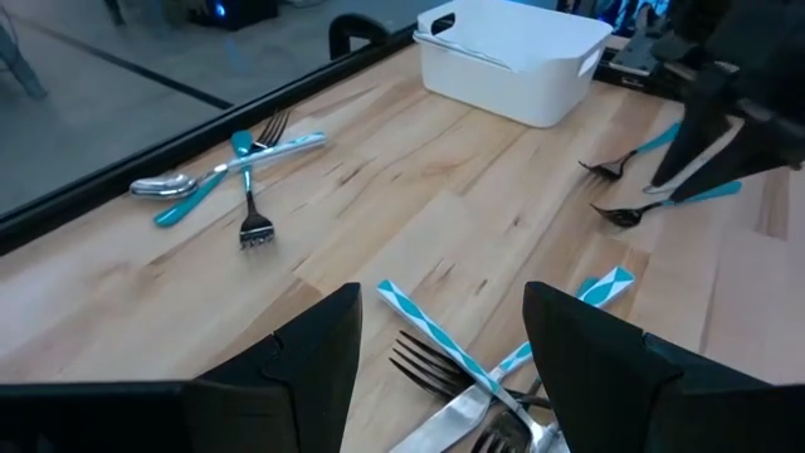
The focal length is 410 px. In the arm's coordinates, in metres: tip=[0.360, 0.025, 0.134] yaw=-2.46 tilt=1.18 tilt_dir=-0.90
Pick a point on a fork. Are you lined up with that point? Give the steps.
Fork: at (255, 227)
Going straight down, the gripper lands: below the image
Offset right in the image ≈ -0.129 m
Offset up in the image ≈ 0.176 m
Image right, in the arm's axes = (cos(yaw), sin(yaw)) = (cos(-2.46), sin(-2.46)) = (-0.777, -0.630)
Image up, in the arm's axes = (-sin(yaw), cos(yaw)) = (0.630, -0.777)
Move = offset right × image right + offset up × image up = -0.129 × (-0.777, -0.630) + 0.176 × (0.630, -0.777) = (0.211, -0.055) m
Target = tip + move = (0.360, 0.025) + (0.211, -0.055) = (0.571, -0.030) m
Length of the move = √(0.211² + (-0.055)²) = 0.218 m
Lined up (within 0.02 m)? 0.218 ≥ 0.02, so no
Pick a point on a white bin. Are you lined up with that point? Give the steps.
White bin: at (505, 82)
Going straight down, the gripper lands: below the image
Offset right in the image ≈ 0.098 m
Offset up in the image ≈ 0.365 m
Image right, in the arm's axes = (cos(yaw), sin(yaw)) = (cos(-2.46), sin(-2.46)) = (-0.777, -0.630)
Image up, in the arm's axes = (-sin(yaw), cos(yaw)) = (0.630, -0.777)
Move = offset right × image right + offset up × image up = 0.098 × (-0.777, -0.630) + 0.365 × (0.630, -0.777) = (0.154, -0.345) m
Target = tip + move = (0.360, 0.025) + (0.154, -0.345) = (0.514, -0.320) m
Length of the move = √(0.154² + (-0.345)²) = 0.378 m
Lined up (within 0.02 m)? 0.378 ≥ 0.02, so no
